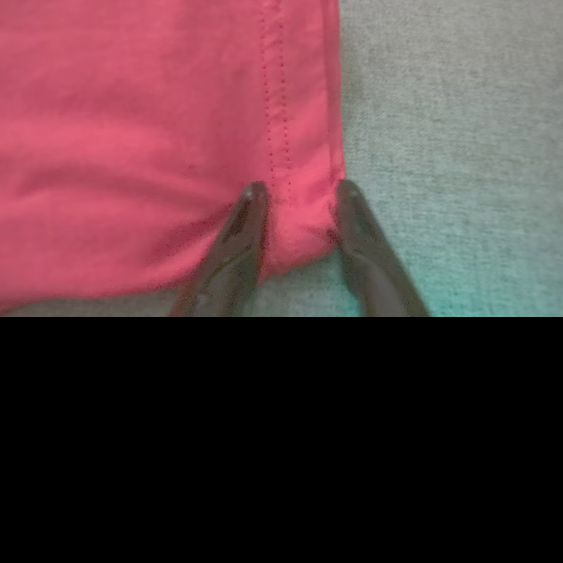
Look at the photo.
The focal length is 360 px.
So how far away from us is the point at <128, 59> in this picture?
9 centimeters.
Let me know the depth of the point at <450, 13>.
14 centimeters.
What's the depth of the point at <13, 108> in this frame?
9 centimeters.
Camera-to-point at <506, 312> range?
9 centimeters.
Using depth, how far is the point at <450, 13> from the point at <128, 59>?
12 centimeters.
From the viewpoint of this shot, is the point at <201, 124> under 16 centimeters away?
Yes.
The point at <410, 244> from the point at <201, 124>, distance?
6 centimeters.
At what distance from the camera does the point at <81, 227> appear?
8 centimeters.
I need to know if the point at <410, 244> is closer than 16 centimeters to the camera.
Yes.
